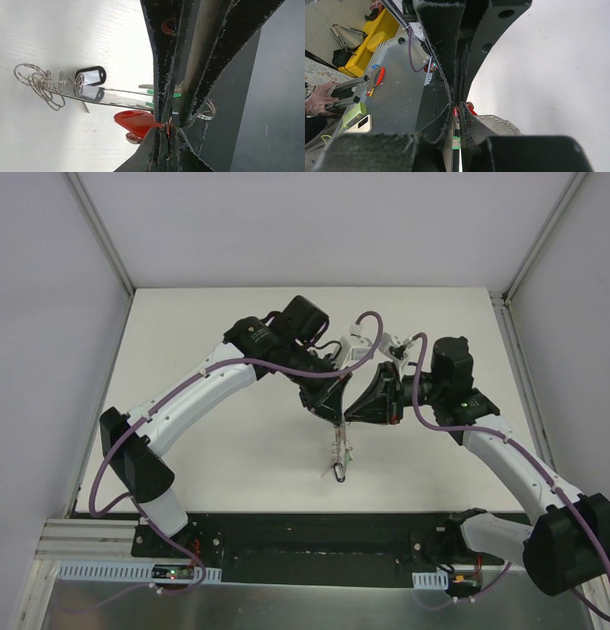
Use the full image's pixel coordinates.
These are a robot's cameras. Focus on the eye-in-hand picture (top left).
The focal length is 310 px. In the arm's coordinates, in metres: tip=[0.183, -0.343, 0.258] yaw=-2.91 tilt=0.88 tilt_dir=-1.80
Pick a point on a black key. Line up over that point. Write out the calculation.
Black key: pixel (91, 75)
Where the gripper would land: (73, 91)
Gap right in the image ≈ 0.021 m
Gap up in the image ≈ 0.018 m
Image right, in the arm's axes = (cos(yaw), sin(yaw)) = (cos(-2.91), sin(-2.91)) = (-0.973, -0.230)
Image up, in the arm's axes = (-sin(yaw), cos(yaw)) = (0.230, -0.973)
Move = gap right * image right + gap up * image up = 0.021 * (-0.973, -0.230) + 0.018 * (0.230, -0.973) = (-0.016, -0.022) m
Goal = tip + move = (0.183, -0.343) + (-0.016, -0.022) = (0.167, -0.365) m
Length of the move = sqrt((-0.016)^2 + (-0.022)^2) = 0.027 m
Lined up already (within 0.02 m)? 0.027 >= 0.02, so no
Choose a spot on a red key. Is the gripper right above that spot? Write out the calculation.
Red key: pixel (135, 124)
Where the gripper would land: (73, 91)
Gap right in the image ≈ -0.010 m (as if seen from straight overhead; perspective puts the point's pixel right of the landing spot)
Gap up in the image ≈ 0.002 m
Image right, in the arm's axes = (cos(yaw), sin(yaw)) = (cos(-2.91), sin(-2.91)) = (-0.973, -0.230)
Image up, in the arm's axes = (-sin(yaw), cos(yaw)) = (0.230, -0.973)
Move = gap right * image right + gap up * image up = -0.010 * (-0.973, -0.230) + 0.002 * (0.230, -0.973) = (0.010, 0.000) m
Goal = tip + move = (0.183, -0.343) + (0.010, 0.000) = (0.193, -0.343) m
Length of the move = sqrt(0.010^2 + 0.000^2) = 0.010 m
Lined up (within 0.02 m)? 0.010 < 0.02, so yes
